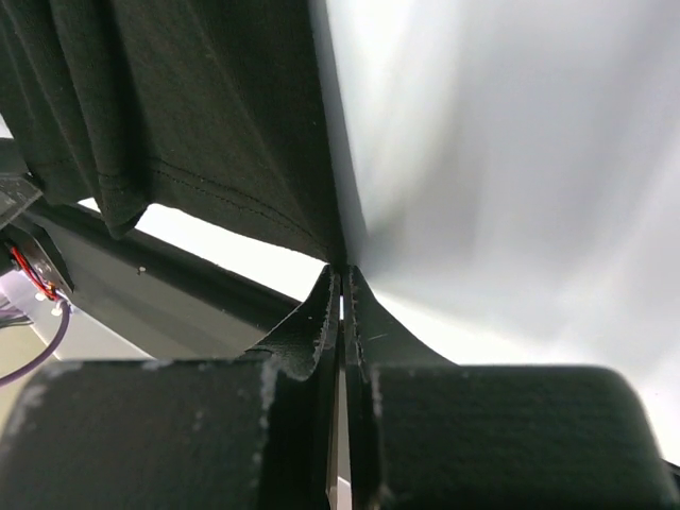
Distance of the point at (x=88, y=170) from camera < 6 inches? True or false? false
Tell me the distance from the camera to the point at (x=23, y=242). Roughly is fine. 14 inches
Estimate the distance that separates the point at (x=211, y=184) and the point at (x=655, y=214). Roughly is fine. 6 inches
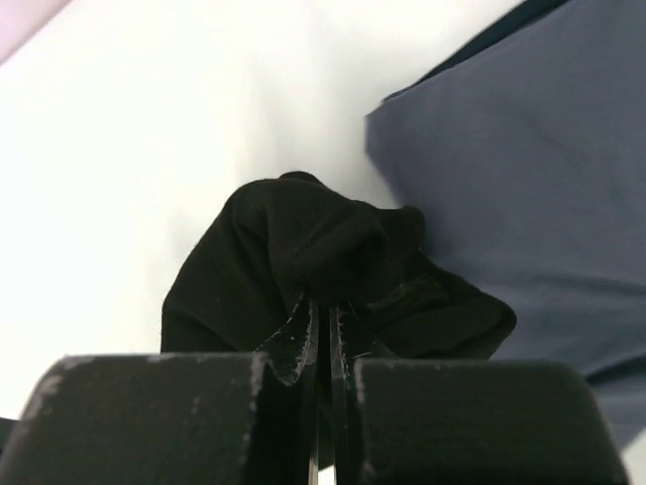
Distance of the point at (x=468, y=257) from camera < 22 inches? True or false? true
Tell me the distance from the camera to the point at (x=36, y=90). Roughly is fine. 21 inches
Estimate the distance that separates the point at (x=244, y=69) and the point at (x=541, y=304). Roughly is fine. 15 inches
